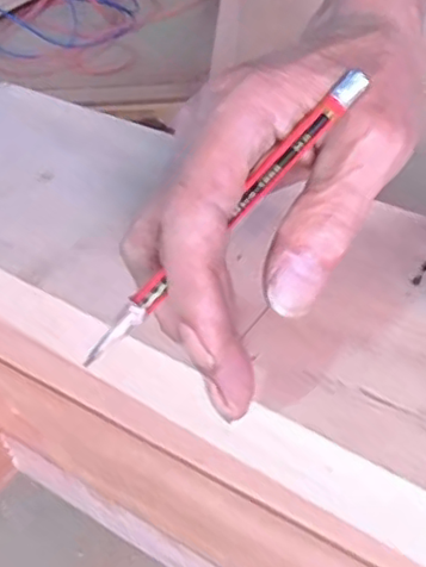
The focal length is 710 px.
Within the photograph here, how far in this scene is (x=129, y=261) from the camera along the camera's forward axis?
0.805 feet

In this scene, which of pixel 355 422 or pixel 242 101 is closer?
pixel 242 101

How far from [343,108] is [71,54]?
98.80 inches

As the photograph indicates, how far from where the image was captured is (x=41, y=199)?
1.125 ft

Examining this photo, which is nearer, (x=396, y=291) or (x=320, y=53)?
(x=320, y=53)

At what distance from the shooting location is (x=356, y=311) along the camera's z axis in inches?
10.36

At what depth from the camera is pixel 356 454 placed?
0.227m

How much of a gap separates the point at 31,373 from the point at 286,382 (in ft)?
0.615

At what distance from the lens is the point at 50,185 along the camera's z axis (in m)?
0.349

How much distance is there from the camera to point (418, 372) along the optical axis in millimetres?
243

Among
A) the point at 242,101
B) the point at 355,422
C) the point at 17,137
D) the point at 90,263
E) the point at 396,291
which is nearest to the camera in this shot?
the point at 242,101

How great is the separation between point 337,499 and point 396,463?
0.132 feet

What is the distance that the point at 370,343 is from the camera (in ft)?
0.832

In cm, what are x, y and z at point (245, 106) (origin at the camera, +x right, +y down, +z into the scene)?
(1.0, -5.4, 21.2)

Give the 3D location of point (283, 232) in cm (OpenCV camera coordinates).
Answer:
(2.2, -1.6, 21.9)

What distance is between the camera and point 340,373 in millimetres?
248

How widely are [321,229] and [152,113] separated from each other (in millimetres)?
1856

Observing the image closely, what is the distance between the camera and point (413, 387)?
24.0 cm

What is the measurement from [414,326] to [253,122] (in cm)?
10.0

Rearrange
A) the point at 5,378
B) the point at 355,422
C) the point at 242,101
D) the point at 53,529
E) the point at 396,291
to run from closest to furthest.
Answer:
the point at 242,101, the point at 355,422, the point at 396,291, the point at 5,378, the point at 53,529

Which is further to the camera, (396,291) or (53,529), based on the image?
(53,529)

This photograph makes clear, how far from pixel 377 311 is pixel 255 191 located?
7.7 cm

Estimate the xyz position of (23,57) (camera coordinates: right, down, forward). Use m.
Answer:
(-0.685, -0.819, 2.515)
